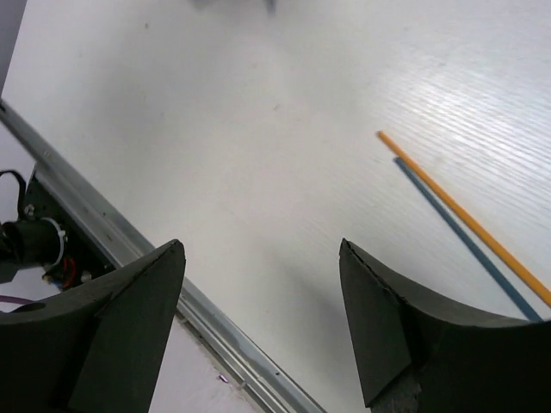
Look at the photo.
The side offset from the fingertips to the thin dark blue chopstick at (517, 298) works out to 0.174 m right.
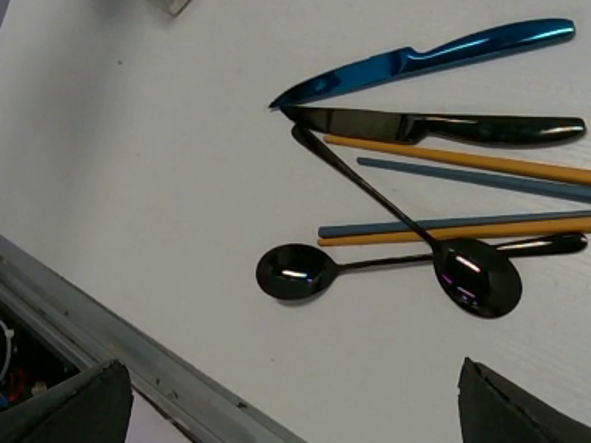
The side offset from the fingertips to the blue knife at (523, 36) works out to 0.124 m right.
